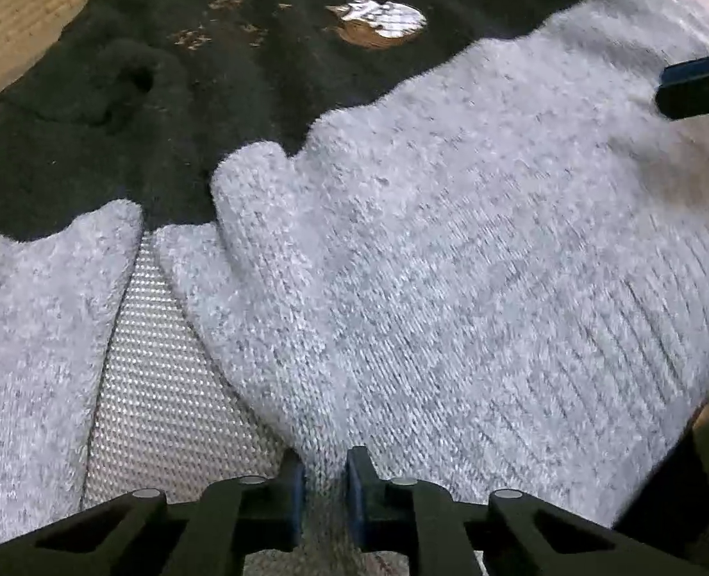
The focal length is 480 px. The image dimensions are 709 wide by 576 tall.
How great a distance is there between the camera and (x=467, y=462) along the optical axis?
14.6 cm

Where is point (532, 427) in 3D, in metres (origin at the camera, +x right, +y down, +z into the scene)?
(0.062, 0.047, 0.153)

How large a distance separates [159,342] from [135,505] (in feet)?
0.460

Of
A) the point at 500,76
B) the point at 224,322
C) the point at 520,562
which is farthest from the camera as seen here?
the point at 500,76

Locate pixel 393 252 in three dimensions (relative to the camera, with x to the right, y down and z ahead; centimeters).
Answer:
(1.6, -1.5, 19.6)

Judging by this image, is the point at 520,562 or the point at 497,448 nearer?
the point at 520,562

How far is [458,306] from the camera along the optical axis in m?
0.185

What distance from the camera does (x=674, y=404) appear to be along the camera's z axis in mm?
159

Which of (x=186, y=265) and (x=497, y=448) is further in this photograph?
(x=186, y=265)

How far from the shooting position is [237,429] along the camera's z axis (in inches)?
7.35

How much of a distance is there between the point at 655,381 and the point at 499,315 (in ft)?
0.230

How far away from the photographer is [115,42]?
323 mm

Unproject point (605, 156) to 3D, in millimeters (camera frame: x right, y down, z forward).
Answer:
(134, -74, 229)

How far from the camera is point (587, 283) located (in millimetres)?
187

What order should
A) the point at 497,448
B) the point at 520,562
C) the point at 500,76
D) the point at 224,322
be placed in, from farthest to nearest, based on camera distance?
the point at 500,76
the point at 224,322
the point at 497,448
the point at 520,562

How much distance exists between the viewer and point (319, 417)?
0.153 m

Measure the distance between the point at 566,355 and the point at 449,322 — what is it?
48 mm

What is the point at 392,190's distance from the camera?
215mm

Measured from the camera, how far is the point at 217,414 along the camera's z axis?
0.191m

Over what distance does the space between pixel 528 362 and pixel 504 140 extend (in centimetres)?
12.5

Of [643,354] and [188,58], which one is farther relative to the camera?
[188,58]

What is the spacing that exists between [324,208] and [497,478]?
13.2cm

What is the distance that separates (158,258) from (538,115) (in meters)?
0.219
